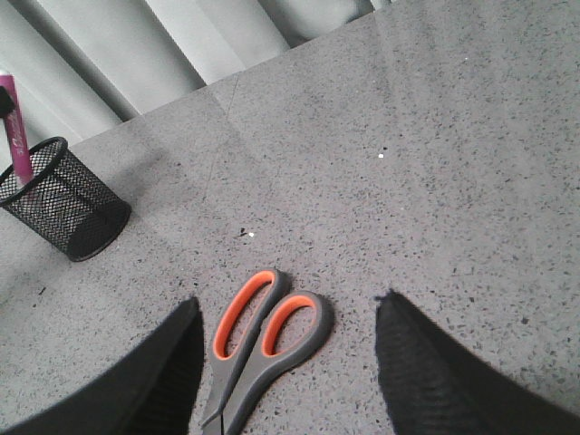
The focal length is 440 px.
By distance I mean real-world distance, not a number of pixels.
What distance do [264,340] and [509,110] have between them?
0.230 metres

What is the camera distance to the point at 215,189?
43.2 centimetres

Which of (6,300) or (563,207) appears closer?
(563,207)

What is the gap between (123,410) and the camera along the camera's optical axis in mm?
67

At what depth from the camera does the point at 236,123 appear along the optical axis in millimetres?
503

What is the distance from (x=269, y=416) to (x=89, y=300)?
237 mm

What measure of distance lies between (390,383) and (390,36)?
433mm

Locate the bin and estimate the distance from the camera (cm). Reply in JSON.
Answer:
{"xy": [60, 206], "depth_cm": 42.5}

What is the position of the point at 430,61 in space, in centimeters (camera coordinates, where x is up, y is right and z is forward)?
(13.2, 12.4, 40.1)

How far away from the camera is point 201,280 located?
35.2cm

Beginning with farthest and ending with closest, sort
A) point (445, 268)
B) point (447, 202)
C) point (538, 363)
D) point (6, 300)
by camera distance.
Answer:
point (6, 300) > point (447, 202) > point (445, 268) > point (538, 363)

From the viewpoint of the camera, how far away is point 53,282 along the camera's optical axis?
459 mm

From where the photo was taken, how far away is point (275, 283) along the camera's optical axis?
11.52 inches

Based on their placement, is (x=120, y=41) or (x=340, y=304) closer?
(x=340, y=304)

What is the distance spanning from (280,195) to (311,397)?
0.177m

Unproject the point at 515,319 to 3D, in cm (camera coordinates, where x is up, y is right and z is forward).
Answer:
(-5.4, 10.9, 21.9)

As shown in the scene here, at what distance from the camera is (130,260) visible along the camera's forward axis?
418 mm

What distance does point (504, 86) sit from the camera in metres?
0.333
